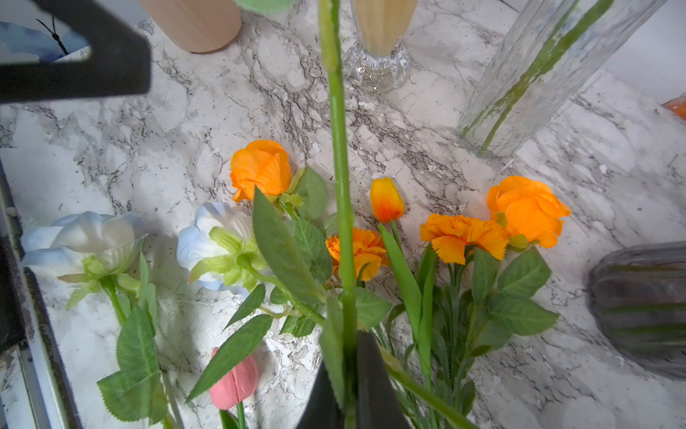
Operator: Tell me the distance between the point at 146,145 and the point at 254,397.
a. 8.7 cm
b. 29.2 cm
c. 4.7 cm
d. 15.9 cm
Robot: b.
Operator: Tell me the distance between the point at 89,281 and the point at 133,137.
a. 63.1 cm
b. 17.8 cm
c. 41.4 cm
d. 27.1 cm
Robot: b.
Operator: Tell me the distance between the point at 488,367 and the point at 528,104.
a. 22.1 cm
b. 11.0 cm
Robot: a.
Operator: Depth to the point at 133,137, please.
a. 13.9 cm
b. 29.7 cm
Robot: b.
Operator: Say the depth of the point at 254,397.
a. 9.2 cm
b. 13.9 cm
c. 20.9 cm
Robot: c.
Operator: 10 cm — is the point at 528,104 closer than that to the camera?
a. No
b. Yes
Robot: a.
